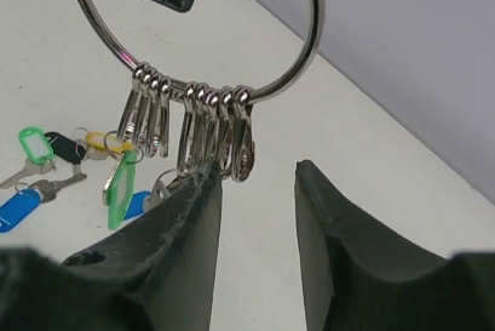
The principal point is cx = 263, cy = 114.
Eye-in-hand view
In millimeters, what are the coordinates of the blue key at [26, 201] in a camera-aligned frame (x right, y down, z forward) whose origin is the gripper's fingertip point?
(-209, 59, 266)

Express the location of the yellow tag relative to the camera as a 3D vector in millimeters, with the axes being x right, y down, z forward.
(-177, 25, 491)

